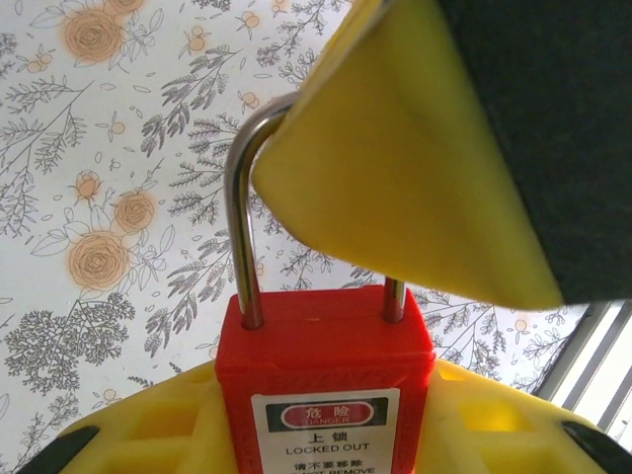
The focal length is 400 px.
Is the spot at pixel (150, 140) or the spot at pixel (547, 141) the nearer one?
The spot at pixel (547, 141), I think.
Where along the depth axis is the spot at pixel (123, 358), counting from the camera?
Maybe 26.9 cm.
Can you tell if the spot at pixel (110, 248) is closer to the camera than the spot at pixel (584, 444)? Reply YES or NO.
NO.
